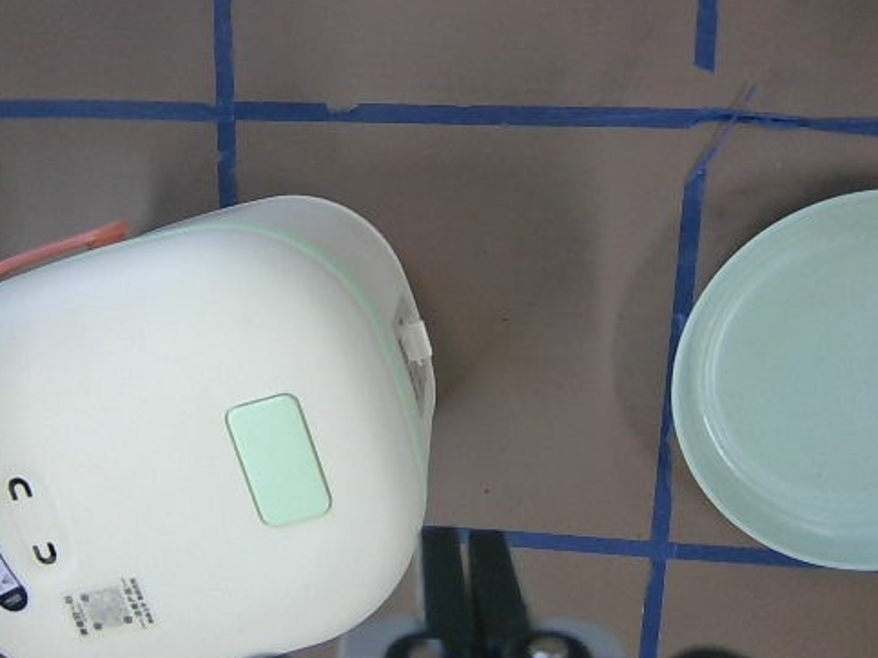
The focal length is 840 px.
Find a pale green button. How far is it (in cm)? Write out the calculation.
Location: (271, 434)
Edge pixels: (259, 401), (298, 519)
Size in the image = √((298 - 259)² + (519 - 401)²) = 124 px
Real size ≈ 4.4 cm
Distance from the camera = focal length × real size / size in the image = 840 × 4.4 / 124 = 29.8 cm
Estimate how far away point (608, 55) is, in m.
0.419
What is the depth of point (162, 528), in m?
0.291
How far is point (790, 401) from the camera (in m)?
0.437
